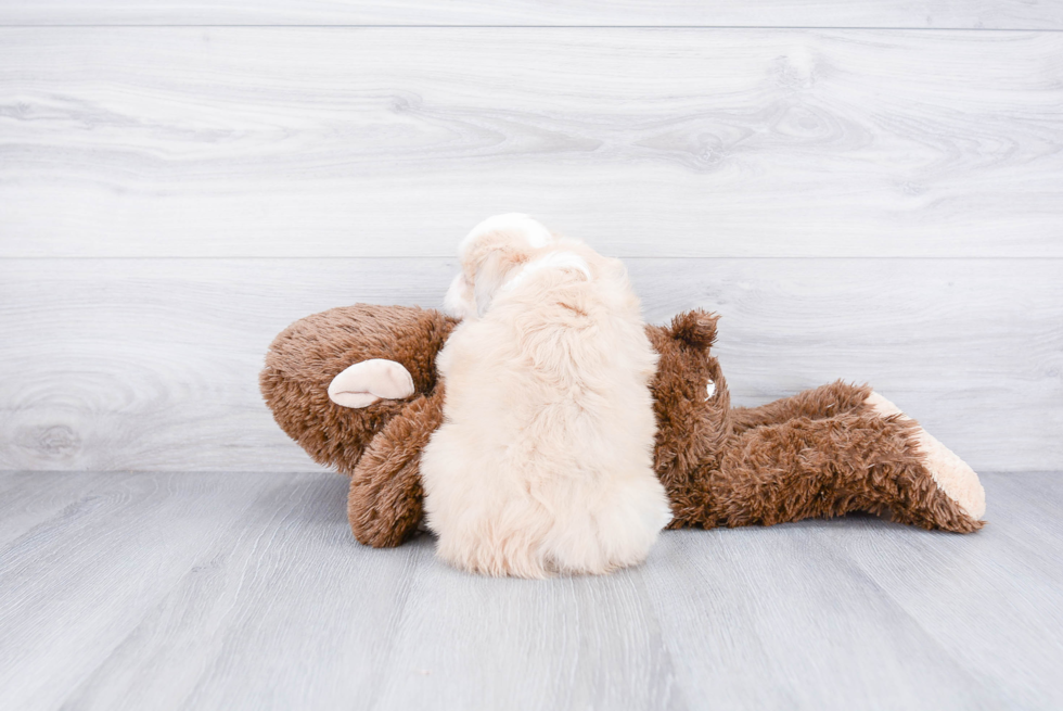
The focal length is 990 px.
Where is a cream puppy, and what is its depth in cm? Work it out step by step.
Pixel: (541, 410)
Endpoints: (535, 221), (548, 573)
Size in the image = √((548 - 535)² + (573 - 221)²) = 352 px
True size ≈ 23.9 cm
Depth = focal length × true size / size in the image = 990 × 23.9 / 352 = 67.2 cm
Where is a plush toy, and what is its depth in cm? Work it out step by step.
Pixel: (699, 429)
Endpoints: (259, 380), (975, 478)
Size in the image = √((975 - 259)² + (478 - 380)²) = 723 px
True size ≈ 55.3 cm
Depth = focal length × true size / size in the image = 990 × 55.3 / 723 = 75.7 cm
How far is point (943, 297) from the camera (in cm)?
88.8
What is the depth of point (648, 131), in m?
0.865
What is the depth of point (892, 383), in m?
0.899
